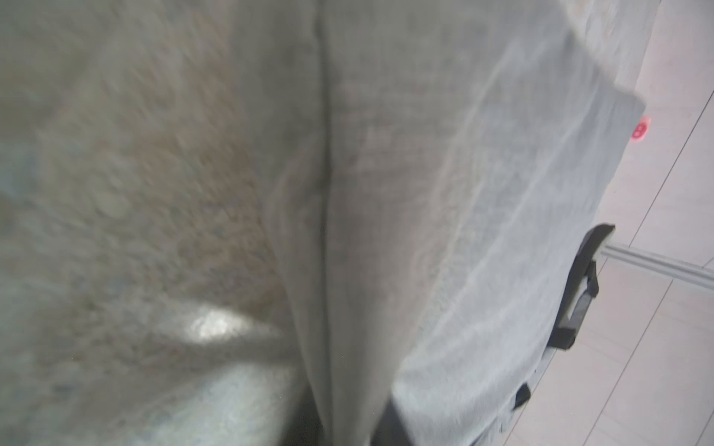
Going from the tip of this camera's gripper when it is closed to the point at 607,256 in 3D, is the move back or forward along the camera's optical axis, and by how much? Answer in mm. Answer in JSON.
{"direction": "forward", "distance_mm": 626}

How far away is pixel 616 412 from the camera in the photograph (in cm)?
60.3

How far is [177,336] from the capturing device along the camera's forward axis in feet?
0.22

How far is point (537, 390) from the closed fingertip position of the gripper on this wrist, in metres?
0.88

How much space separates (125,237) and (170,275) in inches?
0.51

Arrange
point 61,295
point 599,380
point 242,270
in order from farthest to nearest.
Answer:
point 599,380 → point 242,270 → point 61,295

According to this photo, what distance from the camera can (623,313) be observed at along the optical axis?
2.173 ft

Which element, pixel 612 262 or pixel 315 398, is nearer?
pixel 315 398

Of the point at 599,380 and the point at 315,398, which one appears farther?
the point at 599,380

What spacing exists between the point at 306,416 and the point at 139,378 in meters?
0.04

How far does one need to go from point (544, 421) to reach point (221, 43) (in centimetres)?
96.9

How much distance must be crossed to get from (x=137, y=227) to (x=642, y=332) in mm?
1009

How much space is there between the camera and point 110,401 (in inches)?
2.49

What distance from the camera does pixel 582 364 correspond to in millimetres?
664

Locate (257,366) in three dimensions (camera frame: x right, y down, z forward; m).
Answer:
(-0.033, 0.046, 0.090)

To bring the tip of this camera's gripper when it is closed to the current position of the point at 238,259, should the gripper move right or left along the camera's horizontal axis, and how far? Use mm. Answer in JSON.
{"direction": "left", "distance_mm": 32}

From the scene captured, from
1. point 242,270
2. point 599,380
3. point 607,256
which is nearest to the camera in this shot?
point 242,270

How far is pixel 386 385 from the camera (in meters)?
0.08

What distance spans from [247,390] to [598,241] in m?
0.61

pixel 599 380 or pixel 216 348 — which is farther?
pixel 599 380

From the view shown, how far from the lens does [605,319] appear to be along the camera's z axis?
676 millimetres

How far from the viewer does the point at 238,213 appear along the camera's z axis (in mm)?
67

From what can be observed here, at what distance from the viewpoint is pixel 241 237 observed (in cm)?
6.9

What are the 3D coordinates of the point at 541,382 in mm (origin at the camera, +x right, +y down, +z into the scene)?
(537, 400, 693)

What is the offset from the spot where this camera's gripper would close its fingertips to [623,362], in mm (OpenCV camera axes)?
(695, 265, 533)

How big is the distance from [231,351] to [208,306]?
1.9 cm

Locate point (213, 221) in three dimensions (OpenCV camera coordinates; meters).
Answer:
(-0.035, -0.002, 0.064)
